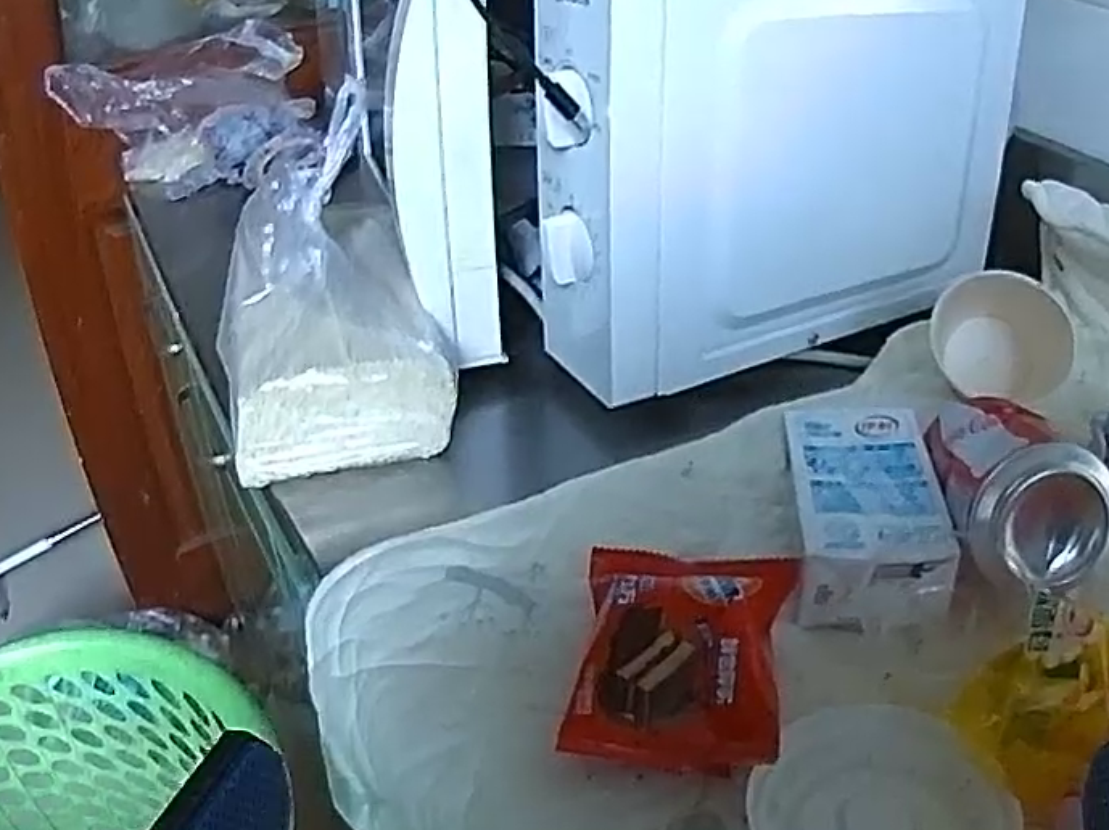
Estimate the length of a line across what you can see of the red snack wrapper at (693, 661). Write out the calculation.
Real span ≈ 7.1 cm
Edge pixels: (584, 650), (774, 670)
Span in the image = √((774 − 584)² + (670 − 650)²) = 191 px
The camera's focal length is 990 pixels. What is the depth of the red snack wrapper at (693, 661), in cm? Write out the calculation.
Depth = focal length × real span ÷ span in the image = 990 × 7.1 ÷ 191 = 36.8 cm
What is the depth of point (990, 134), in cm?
57.7
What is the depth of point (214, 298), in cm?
66.2
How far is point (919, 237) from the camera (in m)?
0.588
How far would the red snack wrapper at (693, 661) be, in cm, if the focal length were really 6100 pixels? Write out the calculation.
Depth = focal length × real span ÷ span in the image = 6100 × 7.1 ÷ 191 = 226.8 cm
